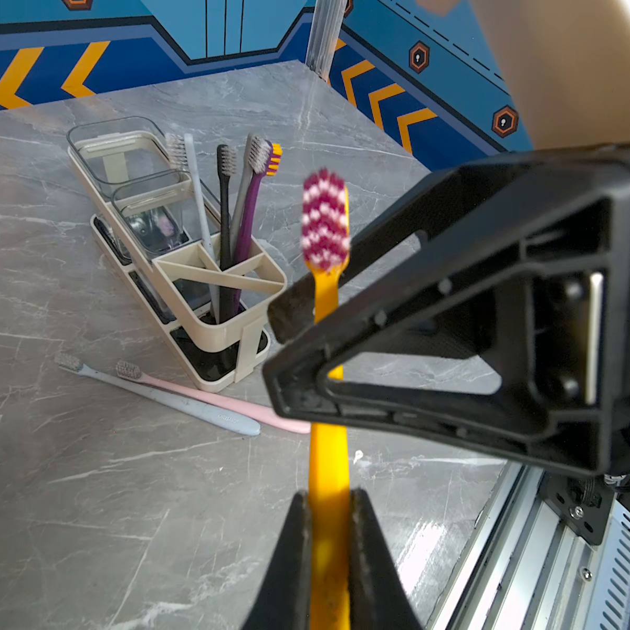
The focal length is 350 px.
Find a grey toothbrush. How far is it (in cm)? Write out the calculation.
Location: (205, 412)
Edges: (54, 359), (260, 431)
Size in pixels = √((260 - 54)² + (431 - 359)²) = 218 px
True size ≈ 18.4 cm
Depth = focal length × true size / size in pixels = 350 × 18.4 / 218 = 29.5 cm
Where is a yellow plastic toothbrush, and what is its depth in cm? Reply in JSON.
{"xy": [324, 202], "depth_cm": 8.7}
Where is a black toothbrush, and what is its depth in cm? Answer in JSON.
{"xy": [226, 156], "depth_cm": 26.3}
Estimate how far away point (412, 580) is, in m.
0.30
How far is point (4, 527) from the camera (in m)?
0.25
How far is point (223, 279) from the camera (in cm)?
27.4
